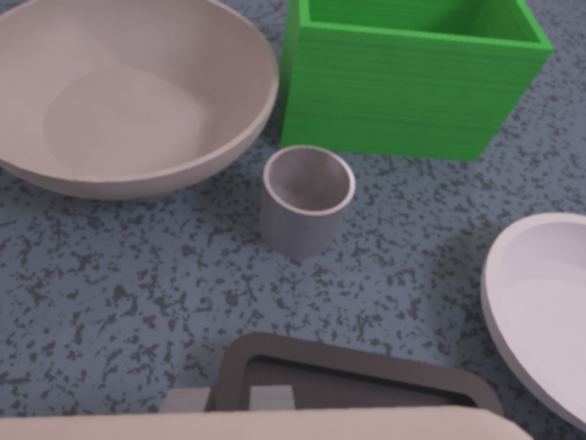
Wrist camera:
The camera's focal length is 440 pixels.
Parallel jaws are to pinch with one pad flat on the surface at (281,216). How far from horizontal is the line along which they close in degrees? 1°
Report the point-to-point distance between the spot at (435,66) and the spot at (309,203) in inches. 3 in
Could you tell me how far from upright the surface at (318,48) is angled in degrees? 0°
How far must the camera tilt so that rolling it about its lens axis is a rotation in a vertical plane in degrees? 53°
